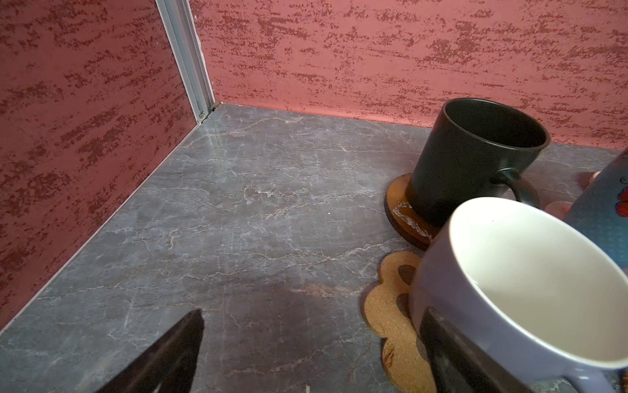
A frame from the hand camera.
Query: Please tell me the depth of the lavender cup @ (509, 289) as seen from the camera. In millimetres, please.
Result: The depth is 156 millimetres.
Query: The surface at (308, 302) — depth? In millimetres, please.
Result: Depth: 191 millimetres.
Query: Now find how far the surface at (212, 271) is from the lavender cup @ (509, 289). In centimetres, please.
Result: It comes to 23.7 centimetres.
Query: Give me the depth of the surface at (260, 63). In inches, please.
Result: About 15.6 inches from the camera.
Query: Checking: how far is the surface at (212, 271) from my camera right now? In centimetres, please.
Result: It's roughly 20.6 centimetres from the lens.
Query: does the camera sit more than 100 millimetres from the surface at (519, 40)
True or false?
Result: true
